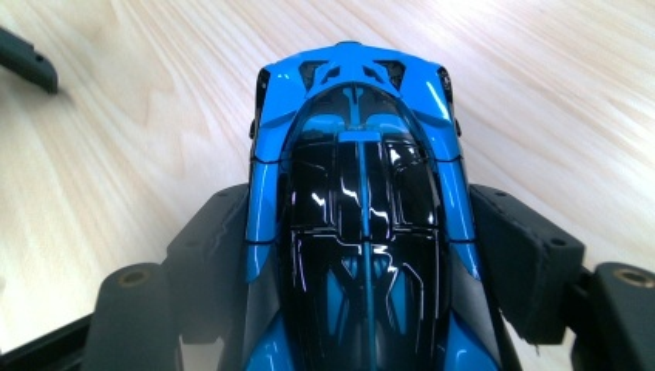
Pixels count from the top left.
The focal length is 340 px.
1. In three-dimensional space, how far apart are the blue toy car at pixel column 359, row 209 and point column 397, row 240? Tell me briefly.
1.1 cm or so.
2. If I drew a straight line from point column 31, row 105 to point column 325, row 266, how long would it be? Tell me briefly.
Estimated: 20.9 cm.
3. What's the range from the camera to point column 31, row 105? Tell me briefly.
The camera is 18.6 cm from point column 31, row 105.
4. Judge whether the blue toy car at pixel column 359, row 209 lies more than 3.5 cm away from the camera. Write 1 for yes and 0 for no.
1
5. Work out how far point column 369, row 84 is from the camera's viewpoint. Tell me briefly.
Its depth is about 9.0 cm.
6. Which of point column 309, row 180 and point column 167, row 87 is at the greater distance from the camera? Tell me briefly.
The more distant is point column 167, row 87.
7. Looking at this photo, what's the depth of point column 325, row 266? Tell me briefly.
Its depth is about 7.3 cm.
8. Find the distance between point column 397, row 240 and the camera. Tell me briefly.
It's 7.4 cm away.
